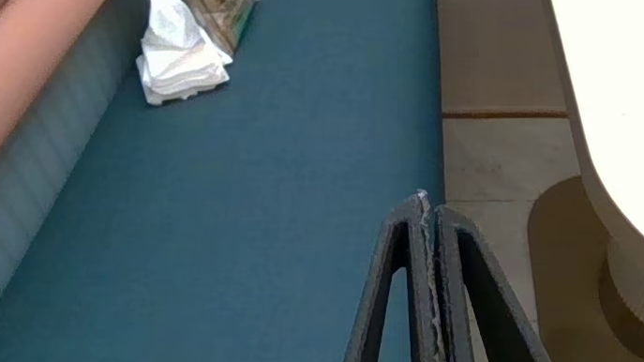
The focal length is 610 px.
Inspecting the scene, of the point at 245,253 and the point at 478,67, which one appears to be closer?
the point at 245,253

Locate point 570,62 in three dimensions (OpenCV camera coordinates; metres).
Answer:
(0.182, -0.087, 0.443)

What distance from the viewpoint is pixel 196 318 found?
2.268ft

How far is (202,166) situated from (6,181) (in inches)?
9.89

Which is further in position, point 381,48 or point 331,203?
point 381,48

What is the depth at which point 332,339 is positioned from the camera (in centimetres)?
64.5

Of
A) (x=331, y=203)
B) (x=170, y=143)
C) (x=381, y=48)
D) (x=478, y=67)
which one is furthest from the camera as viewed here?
(x=478, y=67)

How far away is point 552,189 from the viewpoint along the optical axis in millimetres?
1422

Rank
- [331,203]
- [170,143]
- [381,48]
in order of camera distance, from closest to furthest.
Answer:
[331,203] → [170,143] → [381,48]

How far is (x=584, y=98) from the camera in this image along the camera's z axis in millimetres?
408

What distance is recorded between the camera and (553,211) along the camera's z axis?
1372 mm

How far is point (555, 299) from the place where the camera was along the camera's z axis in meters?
1.20

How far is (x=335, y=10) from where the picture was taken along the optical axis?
121.4 centimetres

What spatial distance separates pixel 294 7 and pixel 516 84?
2.330 ft

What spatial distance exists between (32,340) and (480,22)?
1.27 metres

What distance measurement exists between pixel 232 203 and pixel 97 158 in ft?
0.82

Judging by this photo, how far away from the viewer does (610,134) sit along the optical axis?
1.244 feet

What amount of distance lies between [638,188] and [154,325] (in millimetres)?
536

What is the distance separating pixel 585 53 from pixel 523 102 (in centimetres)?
128.6

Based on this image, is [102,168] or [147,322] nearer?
[147,322]

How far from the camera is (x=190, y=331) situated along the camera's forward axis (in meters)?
0.68

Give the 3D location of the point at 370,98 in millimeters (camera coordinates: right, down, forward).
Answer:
(79, -128, 981)

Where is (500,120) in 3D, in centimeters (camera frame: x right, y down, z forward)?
(49.8, -16.8, 169.2)
